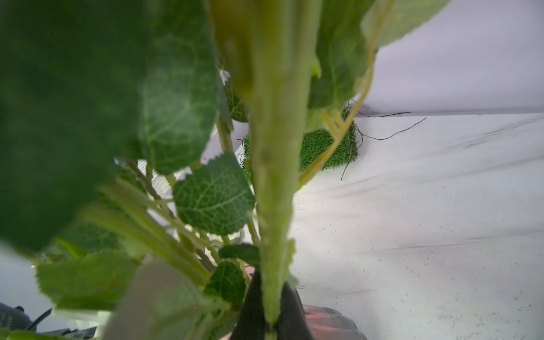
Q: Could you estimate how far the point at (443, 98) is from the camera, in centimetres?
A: 38.5 centimetres
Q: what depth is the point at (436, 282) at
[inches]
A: 9.5 inches
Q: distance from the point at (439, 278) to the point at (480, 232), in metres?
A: 0.080 metres
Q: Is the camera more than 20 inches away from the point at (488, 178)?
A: No
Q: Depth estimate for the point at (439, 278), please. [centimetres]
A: 24.2 centimetres
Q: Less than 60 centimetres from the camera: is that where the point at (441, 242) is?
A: Yes
